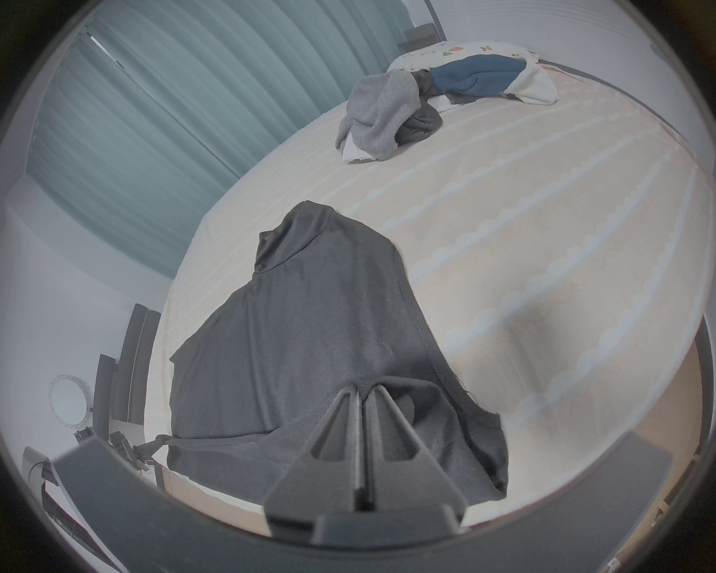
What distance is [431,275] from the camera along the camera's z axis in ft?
0.600

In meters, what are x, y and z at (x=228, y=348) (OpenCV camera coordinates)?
(-0.216, 0.103, 0.276)

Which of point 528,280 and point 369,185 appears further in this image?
point 369,185

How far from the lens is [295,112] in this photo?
1000mm

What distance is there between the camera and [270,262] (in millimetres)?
307

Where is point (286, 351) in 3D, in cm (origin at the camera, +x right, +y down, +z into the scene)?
(-8.5, 7.7, 21.6)

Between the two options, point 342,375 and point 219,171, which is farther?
point 219,171

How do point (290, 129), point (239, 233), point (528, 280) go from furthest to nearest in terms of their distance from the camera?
point (290, 129) → point (239, 233) → point (528, 280)

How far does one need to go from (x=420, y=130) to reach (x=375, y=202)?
7.14 inches

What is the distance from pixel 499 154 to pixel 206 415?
24.10 inches

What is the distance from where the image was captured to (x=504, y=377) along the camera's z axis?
116mm

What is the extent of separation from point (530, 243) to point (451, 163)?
165mm

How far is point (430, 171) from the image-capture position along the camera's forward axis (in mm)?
245

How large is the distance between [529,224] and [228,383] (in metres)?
0.436

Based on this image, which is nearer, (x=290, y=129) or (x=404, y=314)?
(x=404, y=314)

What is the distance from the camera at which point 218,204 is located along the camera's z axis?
3.445ft

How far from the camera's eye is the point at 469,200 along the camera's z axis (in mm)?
196

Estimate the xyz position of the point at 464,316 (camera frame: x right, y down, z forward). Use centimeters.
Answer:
(9.2, 2.6, 15.2)

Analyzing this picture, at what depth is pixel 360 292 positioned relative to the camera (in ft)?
0.666

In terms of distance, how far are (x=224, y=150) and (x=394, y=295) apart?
1670mm

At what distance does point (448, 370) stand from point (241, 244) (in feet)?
1.722

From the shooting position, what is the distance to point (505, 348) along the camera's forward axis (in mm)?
125

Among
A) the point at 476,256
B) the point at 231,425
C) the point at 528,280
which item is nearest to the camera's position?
the point at 528,280
